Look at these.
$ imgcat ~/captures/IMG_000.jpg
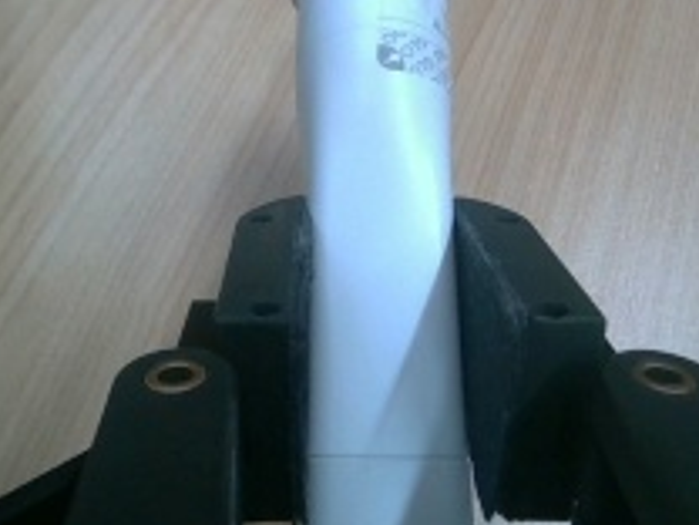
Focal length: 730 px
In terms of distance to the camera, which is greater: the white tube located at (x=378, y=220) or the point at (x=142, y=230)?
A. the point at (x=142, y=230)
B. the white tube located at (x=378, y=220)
A.
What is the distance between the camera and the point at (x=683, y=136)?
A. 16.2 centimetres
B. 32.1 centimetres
A.
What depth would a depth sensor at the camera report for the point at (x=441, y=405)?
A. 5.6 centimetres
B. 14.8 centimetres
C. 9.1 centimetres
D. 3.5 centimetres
C.
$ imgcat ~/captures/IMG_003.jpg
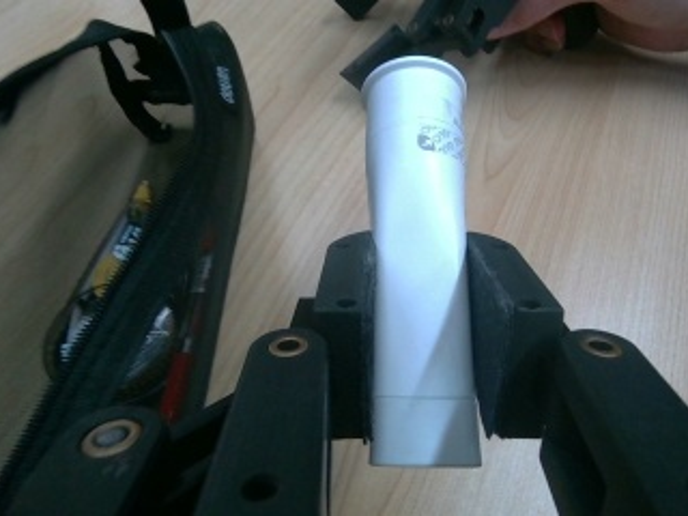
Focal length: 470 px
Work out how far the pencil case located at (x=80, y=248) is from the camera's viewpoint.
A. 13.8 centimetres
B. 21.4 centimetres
B.
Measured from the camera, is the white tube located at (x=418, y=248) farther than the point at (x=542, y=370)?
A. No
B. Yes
B.
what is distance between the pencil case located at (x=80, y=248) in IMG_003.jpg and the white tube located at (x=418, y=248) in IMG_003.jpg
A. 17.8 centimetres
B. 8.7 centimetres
A.
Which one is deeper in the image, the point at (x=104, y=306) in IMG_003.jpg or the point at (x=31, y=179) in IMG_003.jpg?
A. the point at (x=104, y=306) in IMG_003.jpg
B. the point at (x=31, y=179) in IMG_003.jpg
B.
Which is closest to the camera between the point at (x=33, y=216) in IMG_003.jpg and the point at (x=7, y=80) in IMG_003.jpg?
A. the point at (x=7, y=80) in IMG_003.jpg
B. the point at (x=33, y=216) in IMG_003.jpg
A.
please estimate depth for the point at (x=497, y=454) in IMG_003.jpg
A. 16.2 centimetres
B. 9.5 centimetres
A.
